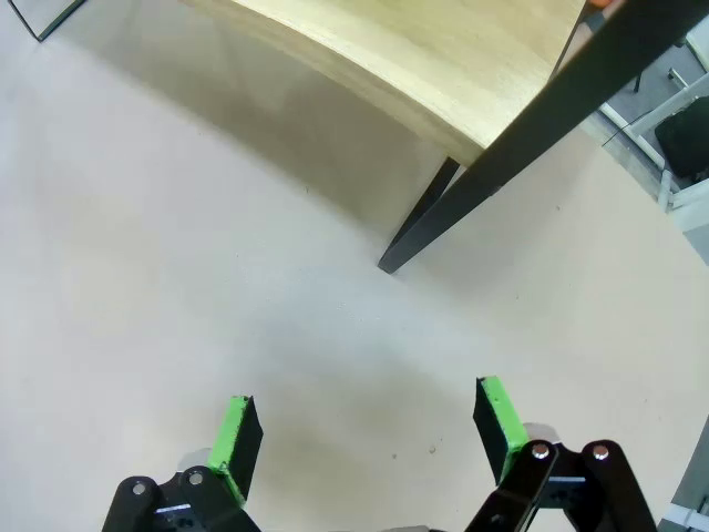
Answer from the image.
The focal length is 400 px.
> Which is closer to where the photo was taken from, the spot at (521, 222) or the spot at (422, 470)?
The spot at (422, 470)
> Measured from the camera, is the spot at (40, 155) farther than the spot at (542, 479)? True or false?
True
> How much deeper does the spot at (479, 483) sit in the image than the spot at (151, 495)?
Roughly 16.7 centimetres
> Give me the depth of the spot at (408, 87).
Roughly 10.4 centimetres
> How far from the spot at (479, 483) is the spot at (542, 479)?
Roughly 20.2 centimetres
